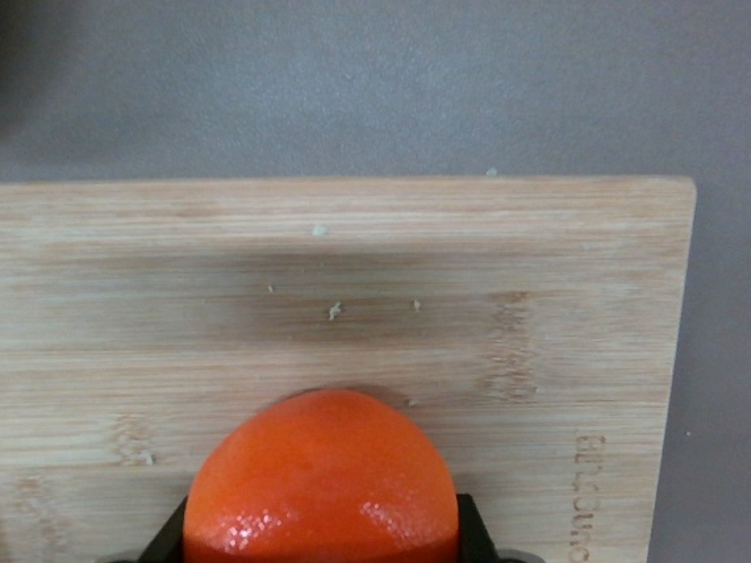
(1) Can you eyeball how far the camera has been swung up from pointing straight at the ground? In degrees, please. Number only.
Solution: 9
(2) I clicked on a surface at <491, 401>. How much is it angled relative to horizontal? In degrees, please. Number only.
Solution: 0
